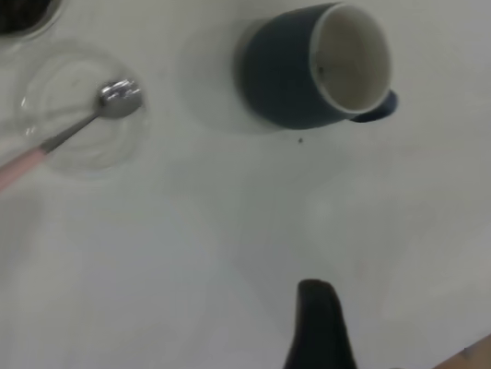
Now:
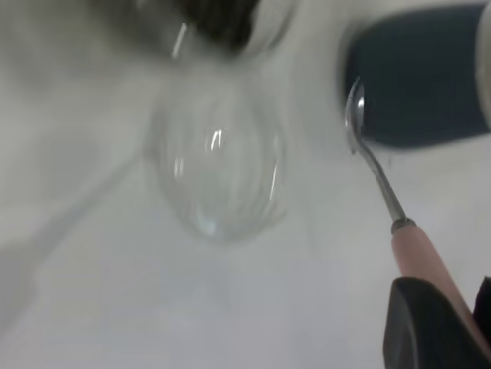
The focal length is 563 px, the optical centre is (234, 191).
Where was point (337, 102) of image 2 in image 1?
[234, 84]
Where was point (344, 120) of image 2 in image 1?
[242, 99]
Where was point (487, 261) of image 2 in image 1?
[442, 253]
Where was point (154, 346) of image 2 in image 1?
[9, 242]
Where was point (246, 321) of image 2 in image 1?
[105, 243]
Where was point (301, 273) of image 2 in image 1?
[174, 218]
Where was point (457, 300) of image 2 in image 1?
on the gripper
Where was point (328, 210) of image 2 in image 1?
[213, 172]
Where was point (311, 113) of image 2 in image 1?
[201, 89]
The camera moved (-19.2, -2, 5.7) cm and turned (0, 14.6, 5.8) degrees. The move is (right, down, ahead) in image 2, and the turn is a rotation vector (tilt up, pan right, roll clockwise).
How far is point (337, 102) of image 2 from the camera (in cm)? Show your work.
In image 1: (234, 84)
Lens distortion: small
With the camera's turn undone = (234, 84) rotated by (0, -14.6, -5.8) degrees = (76, 88)
Disparity in x = 76 - 337 = -261 px
Pixels from centre = 76 - 234 = -158 px
Depth = (focal length · move right - pixels from centre · move ahead) / disparity = (563 · (-19.2) - (-158) · 5.7) / (-261) = (-10809.6 - (-900.6)) / (-261) = -9909 / (-261) = 38.0 cm
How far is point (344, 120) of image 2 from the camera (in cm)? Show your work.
In image 1: (242, 99)
Lens distortion: small
With the camera's turn undone = (242, 99) rotated by (0, -14.6, -5.8) degrees = (86, 103)
Disparity in x = 86 - 344 = -258 px
Pixels from centre = 86 - 234 = -148 px
Depth = (focal length · move right - pixels from centre · move ahead) / disparity = (563 · (-19.2) - (-148) · 5.7) / (-258) = (-10809.6 - (-843.6)) / (-258) = -9966 / (-258) = 38.6 cm
